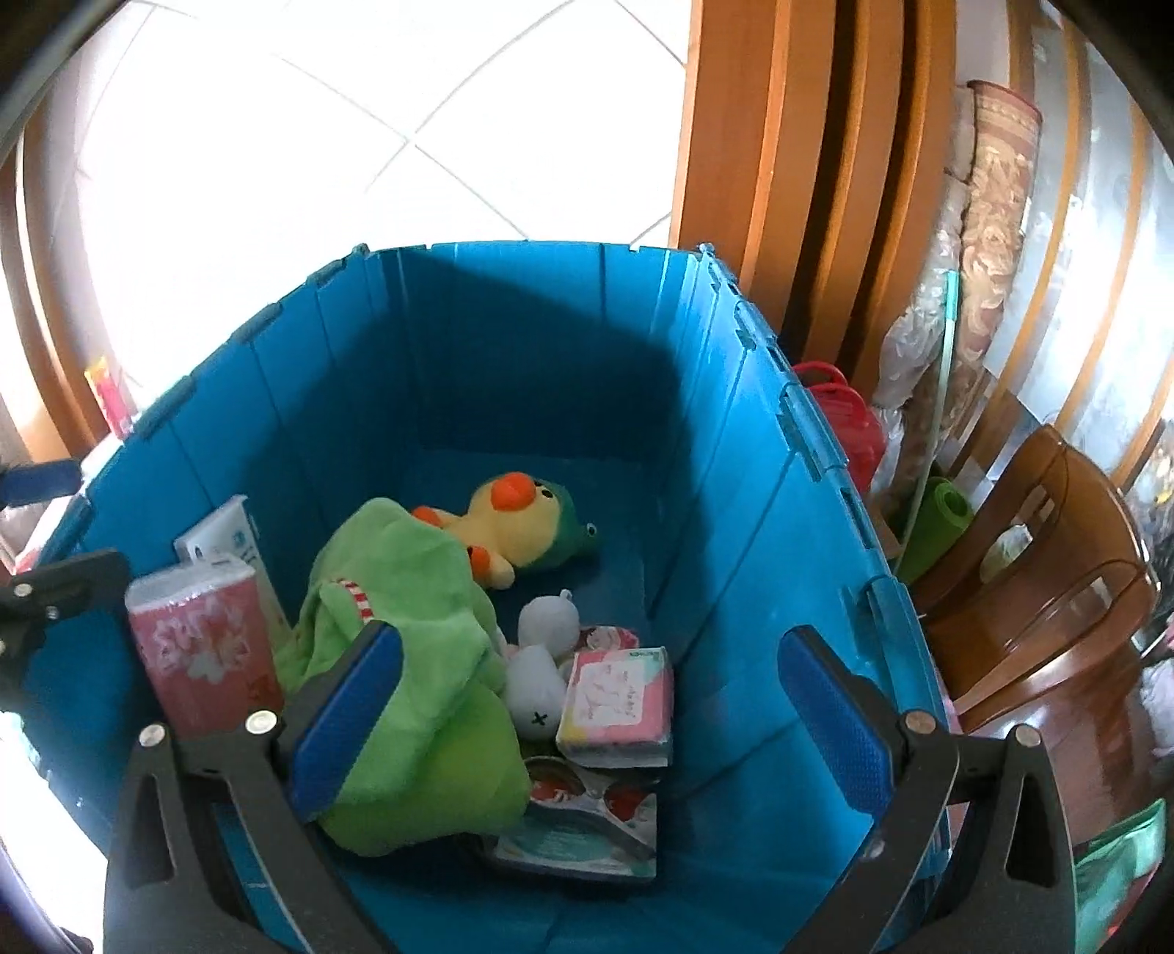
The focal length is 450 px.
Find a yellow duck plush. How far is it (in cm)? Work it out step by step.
Position in the image: (521, 529)
Endpoints: (488, 480), (524, 571)
Apparent span = √((524 - 488)² + (571 - 480)²) = 98 px
Actual span ≈ 9.7 cm
Distance from the camera = focal length · actual span / apparent span = 450 · 9.7 / 98 = 44.5 cm
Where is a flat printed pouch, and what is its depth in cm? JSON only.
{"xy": [579, 829], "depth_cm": 23.4}
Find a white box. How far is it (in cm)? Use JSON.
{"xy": [227, 543], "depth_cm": 23.7}
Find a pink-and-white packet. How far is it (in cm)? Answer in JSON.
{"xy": [616, 696], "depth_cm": 27.8}
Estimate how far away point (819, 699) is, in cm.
8.3
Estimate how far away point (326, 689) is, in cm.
7.5
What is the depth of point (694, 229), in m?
0.605
